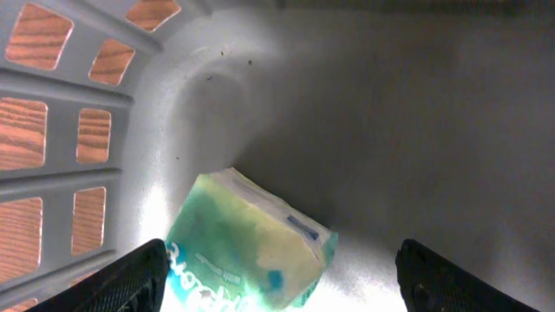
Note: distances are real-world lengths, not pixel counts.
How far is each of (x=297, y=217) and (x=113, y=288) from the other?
5.8 centimetres

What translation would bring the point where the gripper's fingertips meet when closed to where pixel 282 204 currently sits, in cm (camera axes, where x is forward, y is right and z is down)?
(1.0, 0.2, -1.6)

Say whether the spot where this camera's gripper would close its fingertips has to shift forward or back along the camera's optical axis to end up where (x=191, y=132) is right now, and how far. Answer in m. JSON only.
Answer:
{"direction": "forward", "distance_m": 0.025}

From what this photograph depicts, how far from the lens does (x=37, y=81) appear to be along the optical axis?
85mm

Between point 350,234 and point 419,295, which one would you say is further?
point 350,234

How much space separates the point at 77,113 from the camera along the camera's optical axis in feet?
0.323

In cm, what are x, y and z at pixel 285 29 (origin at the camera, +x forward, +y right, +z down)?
(10.4, 0.2, -4.7)

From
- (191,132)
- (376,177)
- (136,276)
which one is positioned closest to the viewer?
(136,276)

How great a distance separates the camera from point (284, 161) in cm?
11.0

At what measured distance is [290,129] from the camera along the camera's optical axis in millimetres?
109

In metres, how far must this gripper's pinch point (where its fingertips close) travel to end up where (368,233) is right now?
0.034

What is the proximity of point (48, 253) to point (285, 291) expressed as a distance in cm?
8.4

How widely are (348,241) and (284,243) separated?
31mm

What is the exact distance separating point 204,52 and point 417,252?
0.345ft

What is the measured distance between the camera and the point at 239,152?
0.378 feet

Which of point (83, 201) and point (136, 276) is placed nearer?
point (136, 276)

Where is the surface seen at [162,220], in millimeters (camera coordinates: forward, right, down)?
(126, -53, 29)

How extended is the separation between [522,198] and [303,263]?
0.072 meters

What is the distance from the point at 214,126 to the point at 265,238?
5.4 cm

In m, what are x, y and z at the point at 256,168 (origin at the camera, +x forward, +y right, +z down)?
(0.114, -0.009, 0.005)

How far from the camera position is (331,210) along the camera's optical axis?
10.6 centimetres

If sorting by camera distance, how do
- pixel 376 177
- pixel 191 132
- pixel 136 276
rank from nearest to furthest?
pixel 136 276, pixel 376 177, pixel 191 132

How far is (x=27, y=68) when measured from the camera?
82mm

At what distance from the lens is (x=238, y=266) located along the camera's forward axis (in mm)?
87

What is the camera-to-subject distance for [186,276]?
91 mm

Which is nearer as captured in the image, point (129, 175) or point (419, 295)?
point (419, 295)

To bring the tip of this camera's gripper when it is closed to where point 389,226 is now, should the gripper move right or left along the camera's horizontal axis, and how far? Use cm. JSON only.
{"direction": "right", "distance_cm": 4.0}
